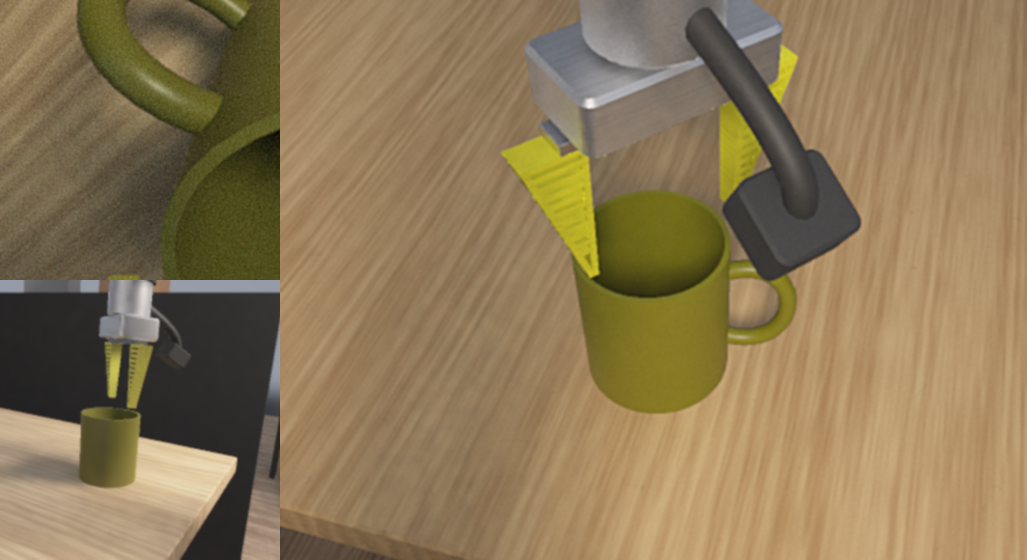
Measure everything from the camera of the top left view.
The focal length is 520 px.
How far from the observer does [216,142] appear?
94 mm

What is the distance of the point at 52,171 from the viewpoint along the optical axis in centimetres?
24.3

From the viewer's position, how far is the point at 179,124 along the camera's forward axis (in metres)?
0.11

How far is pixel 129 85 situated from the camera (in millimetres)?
105
